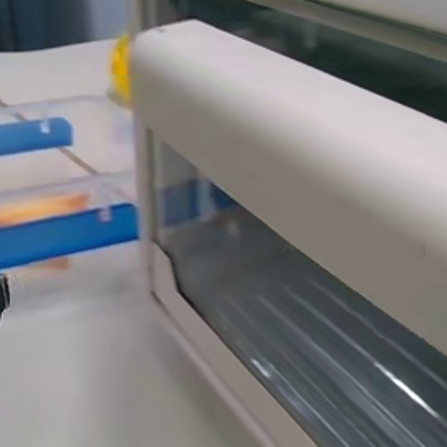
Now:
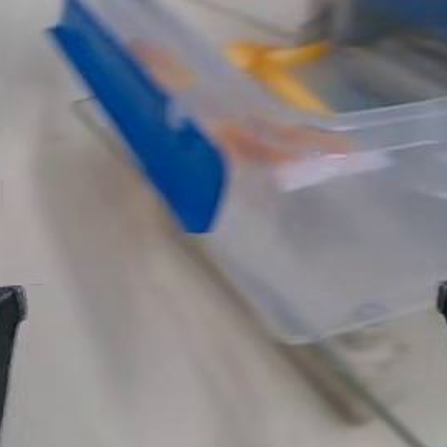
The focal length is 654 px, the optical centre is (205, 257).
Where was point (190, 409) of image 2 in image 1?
out of view
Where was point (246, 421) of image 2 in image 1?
out of view
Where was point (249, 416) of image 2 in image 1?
out of view
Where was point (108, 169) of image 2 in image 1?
out of view
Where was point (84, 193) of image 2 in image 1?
out of view
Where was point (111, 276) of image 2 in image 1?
out of view
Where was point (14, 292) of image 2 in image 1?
on the gripper
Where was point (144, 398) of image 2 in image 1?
out of view
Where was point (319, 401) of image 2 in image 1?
out of view
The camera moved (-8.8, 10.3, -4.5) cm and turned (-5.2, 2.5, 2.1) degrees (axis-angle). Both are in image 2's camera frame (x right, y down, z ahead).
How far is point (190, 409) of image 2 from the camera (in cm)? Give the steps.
In image 1: out of view, so can't triangulate
Depth ≈ 18.8 cm
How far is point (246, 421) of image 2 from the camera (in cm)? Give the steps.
In image 1: out of view, so can't triangulate
Depth ≈ 18.4 cm
